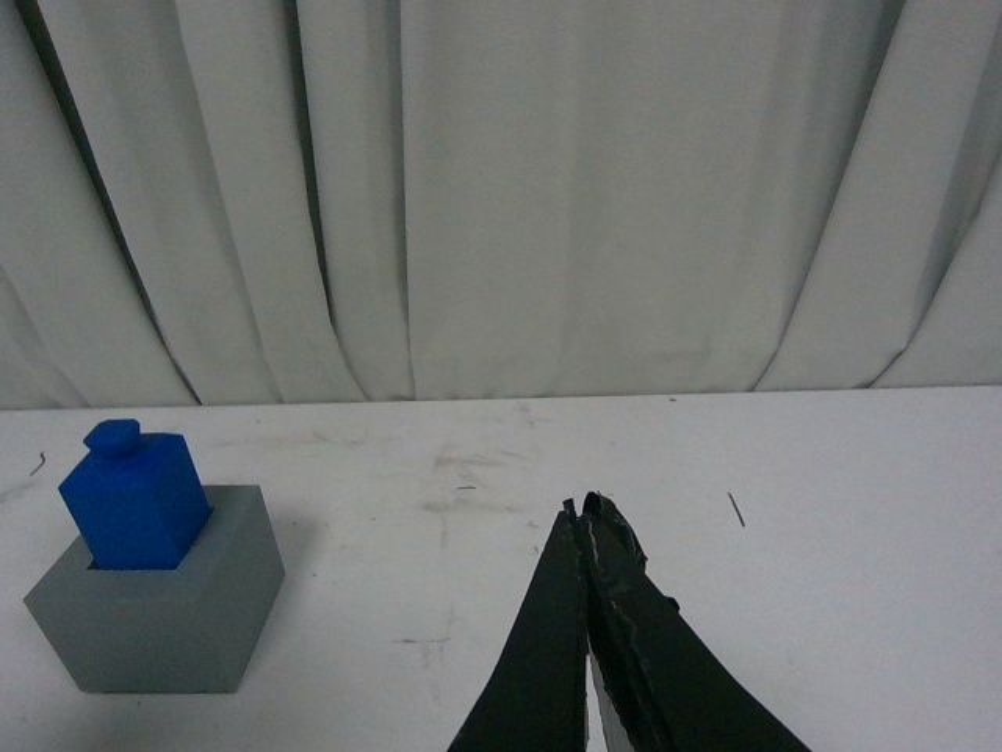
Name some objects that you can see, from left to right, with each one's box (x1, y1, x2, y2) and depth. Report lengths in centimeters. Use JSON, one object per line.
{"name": "light gray curtain", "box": [0, 0, 1002, 407], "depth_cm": 48.3}
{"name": "gray block", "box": [25, 486, 285, 692], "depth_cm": 31.9}
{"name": "blue block with knob", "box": [59, 420, 210, 570], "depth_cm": 30.8}

